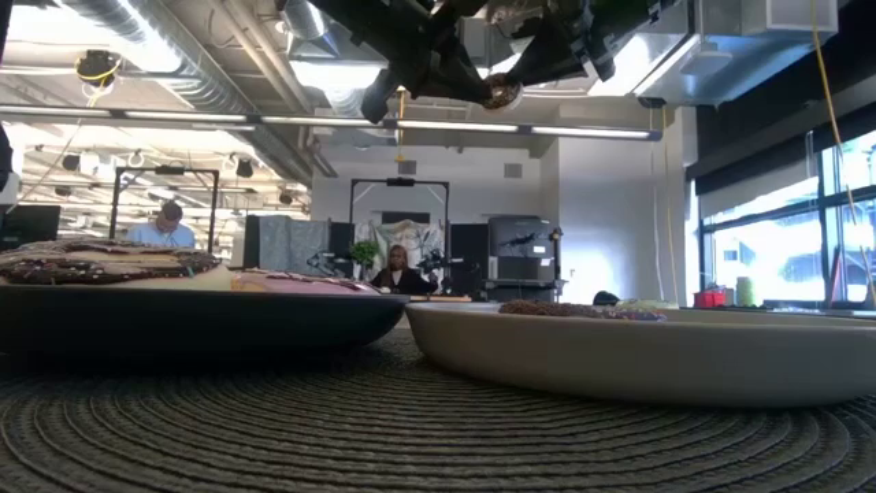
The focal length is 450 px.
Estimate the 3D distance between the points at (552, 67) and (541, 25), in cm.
3.9
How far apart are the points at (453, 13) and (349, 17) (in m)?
0.089
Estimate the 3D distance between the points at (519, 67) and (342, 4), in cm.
17.8
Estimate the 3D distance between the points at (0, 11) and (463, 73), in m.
0.417
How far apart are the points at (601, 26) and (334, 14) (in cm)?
23.4
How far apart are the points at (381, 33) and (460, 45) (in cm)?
7.0
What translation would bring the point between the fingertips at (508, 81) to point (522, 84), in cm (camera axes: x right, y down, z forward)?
1.4, 0.3, -0.1
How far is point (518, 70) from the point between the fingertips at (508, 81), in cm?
2.1
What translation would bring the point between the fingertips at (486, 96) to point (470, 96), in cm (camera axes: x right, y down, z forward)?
-1.8, 0.4, -1.2
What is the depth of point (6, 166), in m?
0.400
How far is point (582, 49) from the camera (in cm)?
44.4
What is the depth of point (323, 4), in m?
0.374
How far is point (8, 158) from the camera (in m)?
0.404
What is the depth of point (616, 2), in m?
0.387
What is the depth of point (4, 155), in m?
0.400
